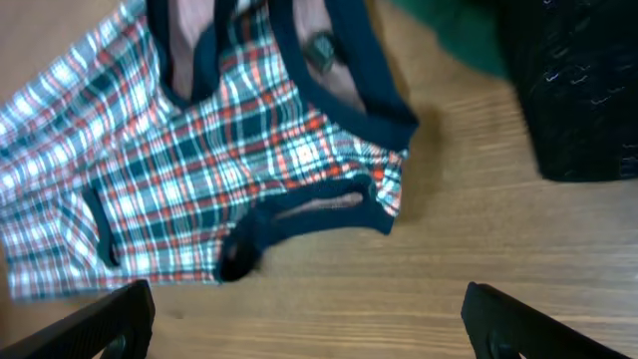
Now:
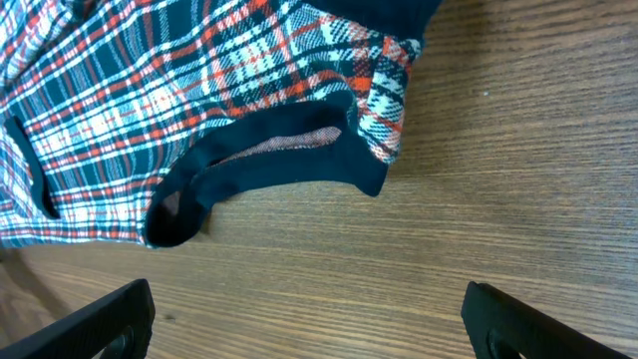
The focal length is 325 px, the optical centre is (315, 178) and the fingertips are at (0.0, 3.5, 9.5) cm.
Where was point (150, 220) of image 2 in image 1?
[219, 262]
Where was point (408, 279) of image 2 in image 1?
[411, 291]
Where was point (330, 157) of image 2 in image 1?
[356, 213]
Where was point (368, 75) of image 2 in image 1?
[381, 170]
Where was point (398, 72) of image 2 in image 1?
[397, 168]
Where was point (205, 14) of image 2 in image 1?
[273, 127]
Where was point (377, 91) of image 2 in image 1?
[387, 178]
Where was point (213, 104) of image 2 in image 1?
[273, 179]
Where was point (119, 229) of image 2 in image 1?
[182, 273]
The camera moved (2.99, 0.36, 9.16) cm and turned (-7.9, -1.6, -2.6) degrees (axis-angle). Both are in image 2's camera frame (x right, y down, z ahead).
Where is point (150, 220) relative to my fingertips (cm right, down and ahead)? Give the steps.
Same point in image 1: (219, 262)
Lens distortion: small
Corrected for the turn = (219, 262) rotated by (7.9, 1.6, 2.6) degrees = (228, 211)
Disparity in x = 228 - 150 = 78 px
Pixels from centre = 228 - 315 = -87 px
Depth = (focal length * move right - pixels from centre * move ahead) / disparity = (325 * 2.99 - (-87) * 9.16) / 78 = (971.75 - (-796.92)) / 78 = 1768.67 / 78 = 22.7 cm
Right of the camera ≈ -11.7 cm
Down from the camera ≈ 3.0 cm
From the fingertips = (right, down, depth) - fingertips = (-11.7, 3.0, 22.7) - (0.0, 3.5, 9.5) = (-11.7, -0.5, 13.2) cm
Would closing now pinch that exact spot? no
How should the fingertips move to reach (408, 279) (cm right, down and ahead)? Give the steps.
Same point in image 1: (411, 291)
Lens distortion: small
Corrected for the turn = (411, 291) rotated by (7.9, 1.6, 2.6) degrees = (413, 248)
Disparity in y = 248 - 279 = -31 px
Pixels from centre = 248 - 178 = 70 px
Depth = (focal length * move down - pixels from centre * move ahead) / disparity = (325 * 0.36 - 70 * 9.16) / (-31) = (117 - 641.2) / (-31) = -524.2 / (-31) = 16.9 cm
Right of the camera = (x - centre x) * depth / focal length = (408 - 315) * 16.9 / 325 = 4.8 cm
Down from the camera = (y - centre y) * depth / focal length = (279 - 178) * 16.9 / 325 = 5.3 cm
From the fingertips = (right, down, depth) - fingertips = (4.8, 5.3, 16.9) - (0.0, 3.5, 9.5) = (4.8, 1.8, 7.4) cm
Would closing now pinch that exact spot? no
